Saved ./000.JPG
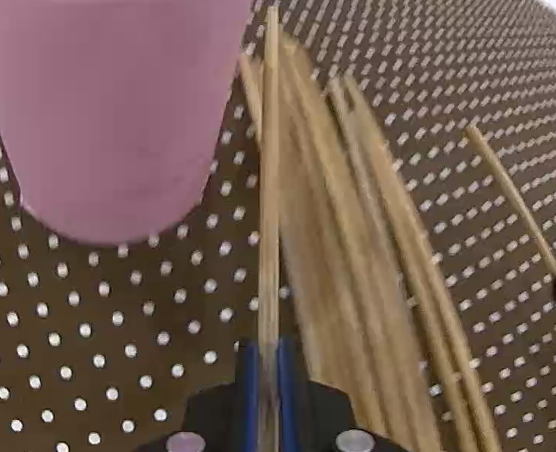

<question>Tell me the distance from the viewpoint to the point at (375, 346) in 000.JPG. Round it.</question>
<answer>15 cm</answer>
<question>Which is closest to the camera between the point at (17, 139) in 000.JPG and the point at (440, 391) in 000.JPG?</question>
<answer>the point at (17, 139) in 000.JPG</answer>
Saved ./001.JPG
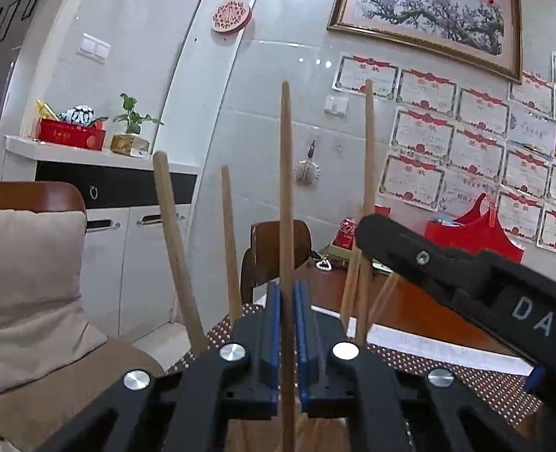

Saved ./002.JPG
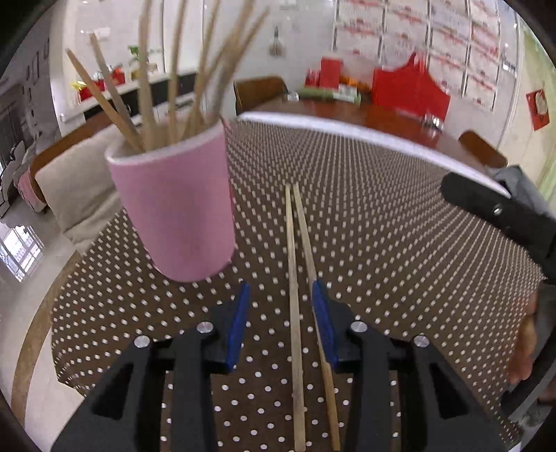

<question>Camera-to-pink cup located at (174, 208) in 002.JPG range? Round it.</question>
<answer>11 cm</answer>
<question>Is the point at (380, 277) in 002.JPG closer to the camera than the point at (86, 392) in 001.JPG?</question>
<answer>yes</answer>
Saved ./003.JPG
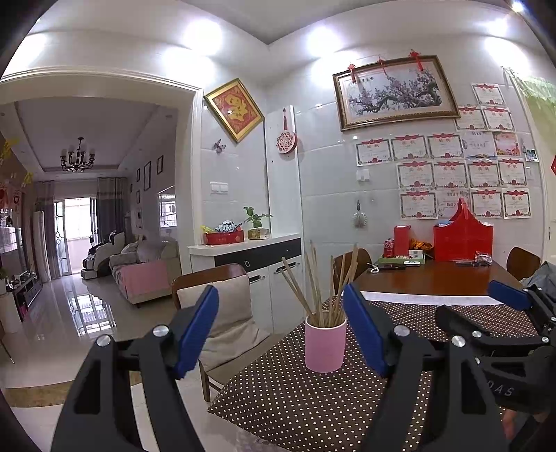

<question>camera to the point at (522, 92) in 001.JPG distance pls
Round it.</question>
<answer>97 cm</answer>
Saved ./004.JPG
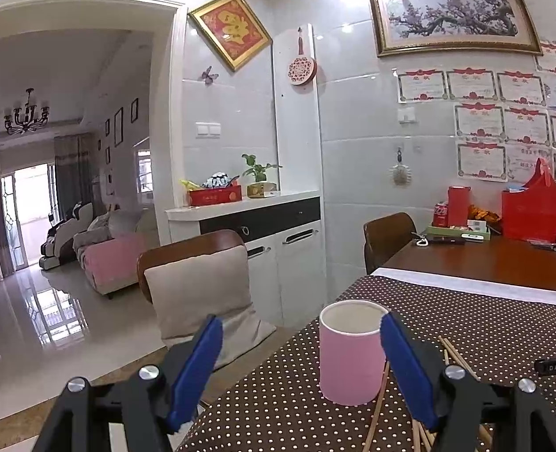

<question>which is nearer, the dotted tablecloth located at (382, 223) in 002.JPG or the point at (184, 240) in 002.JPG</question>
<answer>the point at (184, 240) in 002.JPG</answer>
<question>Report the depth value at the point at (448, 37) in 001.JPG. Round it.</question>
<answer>104 cm</answer>
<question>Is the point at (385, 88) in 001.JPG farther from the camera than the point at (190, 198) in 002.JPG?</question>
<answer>yes</answer>
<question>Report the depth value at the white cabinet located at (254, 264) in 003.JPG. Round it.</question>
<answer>136 cm</answer>
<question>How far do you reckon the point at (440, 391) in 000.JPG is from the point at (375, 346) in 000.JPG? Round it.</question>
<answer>3 cm</answer>
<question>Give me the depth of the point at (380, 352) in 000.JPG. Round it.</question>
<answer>15 cm</answer>
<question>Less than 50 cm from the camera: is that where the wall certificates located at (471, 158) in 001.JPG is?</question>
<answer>no</answer>
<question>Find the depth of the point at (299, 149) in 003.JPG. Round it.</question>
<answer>173 cm</answer>
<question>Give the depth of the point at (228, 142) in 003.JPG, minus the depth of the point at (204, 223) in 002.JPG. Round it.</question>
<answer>144 cm</answer>
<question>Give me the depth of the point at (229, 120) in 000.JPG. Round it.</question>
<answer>18 cm</answer>
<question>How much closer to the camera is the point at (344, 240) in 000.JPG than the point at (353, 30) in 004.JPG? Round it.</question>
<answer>111 cm</answer>
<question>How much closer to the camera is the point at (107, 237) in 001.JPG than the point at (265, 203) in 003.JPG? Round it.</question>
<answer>91 cm</answer>
